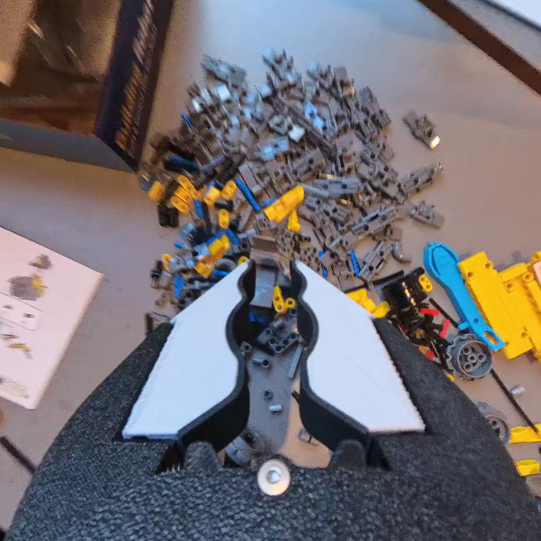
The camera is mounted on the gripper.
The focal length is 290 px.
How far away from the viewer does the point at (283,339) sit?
about 236mm
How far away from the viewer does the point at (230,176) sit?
about 255mm
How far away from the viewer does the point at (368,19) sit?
about 278mm
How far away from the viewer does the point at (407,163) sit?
about 263mm
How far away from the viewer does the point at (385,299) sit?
about 244mm
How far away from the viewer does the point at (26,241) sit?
about 249mm
